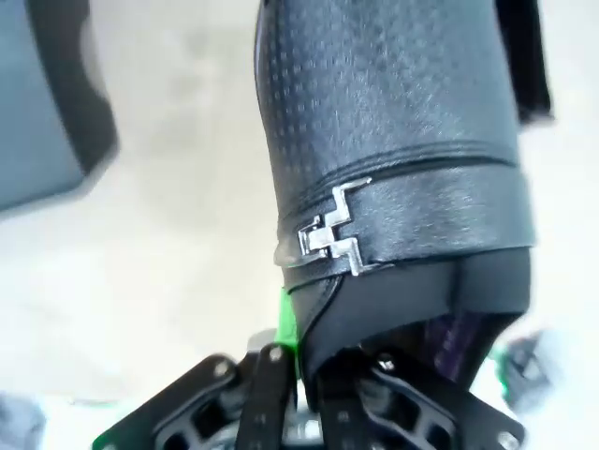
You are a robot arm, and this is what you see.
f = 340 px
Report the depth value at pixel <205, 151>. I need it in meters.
0.248 meters.
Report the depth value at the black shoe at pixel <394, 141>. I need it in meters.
0.084 meters.
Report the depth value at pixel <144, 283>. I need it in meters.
0.292 meters.
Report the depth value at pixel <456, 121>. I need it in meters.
0.080 meters.
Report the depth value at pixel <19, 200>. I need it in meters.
0.187 meters.
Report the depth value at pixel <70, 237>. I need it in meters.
0.264 meters.
